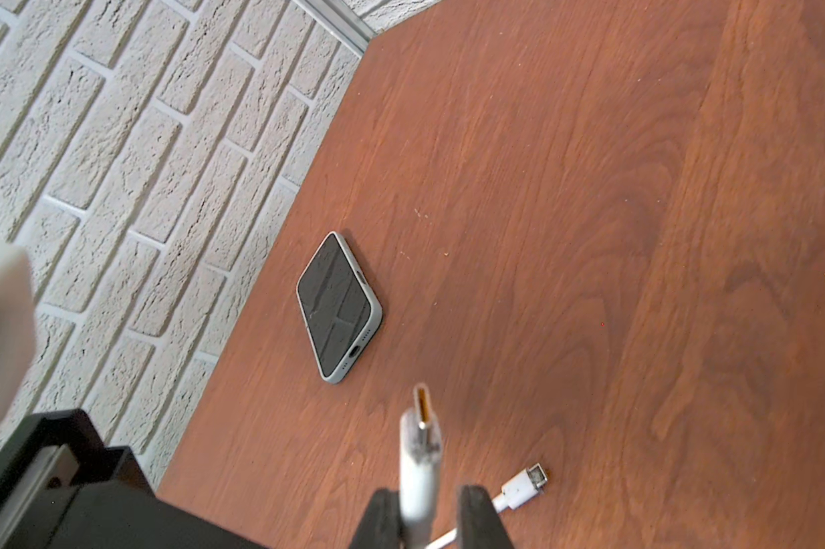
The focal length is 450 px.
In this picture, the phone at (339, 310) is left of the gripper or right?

Left!

